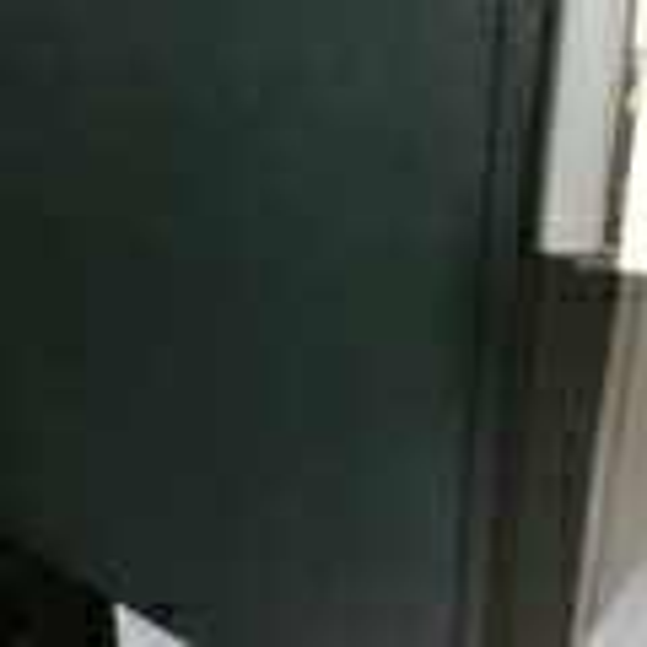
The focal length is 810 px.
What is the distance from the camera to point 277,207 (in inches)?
5.39

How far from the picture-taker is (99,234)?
0.545 feet

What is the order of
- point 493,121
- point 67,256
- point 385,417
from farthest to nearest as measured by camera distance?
point 67,256 → point 385,417 → point 493,121

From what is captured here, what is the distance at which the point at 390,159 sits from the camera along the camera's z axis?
0.122 meters

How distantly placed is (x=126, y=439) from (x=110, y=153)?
0.062 meters

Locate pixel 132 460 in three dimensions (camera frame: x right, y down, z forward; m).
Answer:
(-0.048, 0.025, 0.182)

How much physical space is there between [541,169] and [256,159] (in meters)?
0.049

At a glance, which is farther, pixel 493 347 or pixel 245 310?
pixel 245 310

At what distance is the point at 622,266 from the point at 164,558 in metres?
0.123

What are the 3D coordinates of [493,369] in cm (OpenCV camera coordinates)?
(2.2, 0.3, 12.3)

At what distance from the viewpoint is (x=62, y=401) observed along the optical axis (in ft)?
0.631

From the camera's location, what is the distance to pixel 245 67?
13.3cm

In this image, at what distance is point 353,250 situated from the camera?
13.0cm

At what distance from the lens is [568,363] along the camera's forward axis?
13.8cm

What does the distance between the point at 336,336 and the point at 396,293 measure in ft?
0.049

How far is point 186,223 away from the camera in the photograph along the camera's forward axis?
0.151 meters

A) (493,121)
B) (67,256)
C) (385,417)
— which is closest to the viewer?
(493,121)

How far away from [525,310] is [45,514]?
0.148m

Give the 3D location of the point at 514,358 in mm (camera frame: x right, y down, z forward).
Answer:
(25, 1, 123)

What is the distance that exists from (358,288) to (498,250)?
0.025 metres

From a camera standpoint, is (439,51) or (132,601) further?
(132,601)

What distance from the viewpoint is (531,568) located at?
147mm

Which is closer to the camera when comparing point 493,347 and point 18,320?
point 493,347
